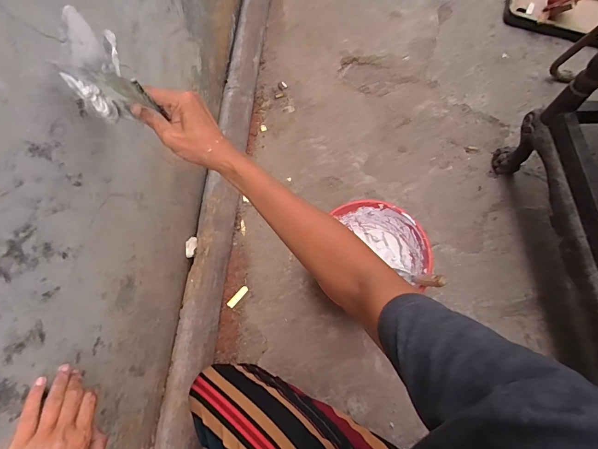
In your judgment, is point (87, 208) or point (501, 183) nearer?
point (87, 208)

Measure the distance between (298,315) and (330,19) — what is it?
94.5cm

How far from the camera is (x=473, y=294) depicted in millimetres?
836

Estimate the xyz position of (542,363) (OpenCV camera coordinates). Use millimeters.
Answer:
(155, 88, 228)

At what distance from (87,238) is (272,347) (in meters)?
0.48

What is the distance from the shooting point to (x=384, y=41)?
45.30 inches

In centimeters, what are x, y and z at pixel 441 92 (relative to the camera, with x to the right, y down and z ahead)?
(41.9, -38.7, 106.0)

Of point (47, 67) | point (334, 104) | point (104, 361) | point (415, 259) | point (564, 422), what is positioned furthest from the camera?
point (334, 104)

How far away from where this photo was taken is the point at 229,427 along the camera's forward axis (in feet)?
1.85

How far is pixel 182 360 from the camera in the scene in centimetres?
72.2

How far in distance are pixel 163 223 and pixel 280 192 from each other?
348mm

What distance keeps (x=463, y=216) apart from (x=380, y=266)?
0.61 m

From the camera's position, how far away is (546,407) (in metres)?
0.20

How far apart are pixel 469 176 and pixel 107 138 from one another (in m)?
0.85

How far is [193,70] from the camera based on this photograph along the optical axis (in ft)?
2.52

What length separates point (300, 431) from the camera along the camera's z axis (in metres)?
0.54

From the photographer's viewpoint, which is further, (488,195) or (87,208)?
(488,195)

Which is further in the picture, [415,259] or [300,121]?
[300,121]

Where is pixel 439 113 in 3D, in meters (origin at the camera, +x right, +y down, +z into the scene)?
(0.403, -0.319, 1.033)

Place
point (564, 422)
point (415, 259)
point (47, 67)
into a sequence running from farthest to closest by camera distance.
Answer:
point (415, 259) > point (47, 67) > point (564, 422)

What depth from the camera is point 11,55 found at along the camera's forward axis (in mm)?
330

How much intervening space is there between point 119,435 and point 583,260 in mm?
863

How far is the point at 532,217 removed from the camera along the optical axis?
2.960 ft
